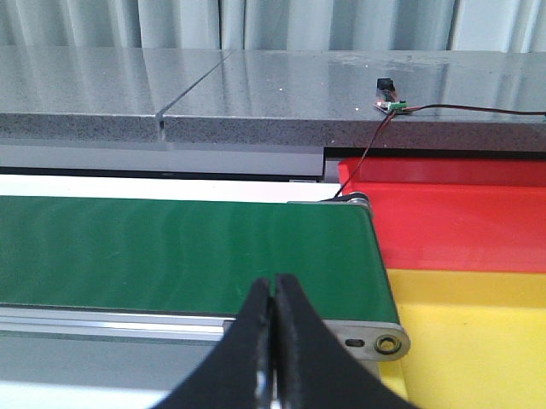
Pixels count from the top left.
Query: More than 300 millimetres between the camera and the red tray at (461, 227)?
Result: Yes.
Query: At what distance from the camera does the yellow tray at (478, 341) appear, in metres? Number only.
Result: 0.332
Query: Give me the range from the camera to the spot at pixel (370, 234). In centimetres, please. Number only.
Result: 34.5
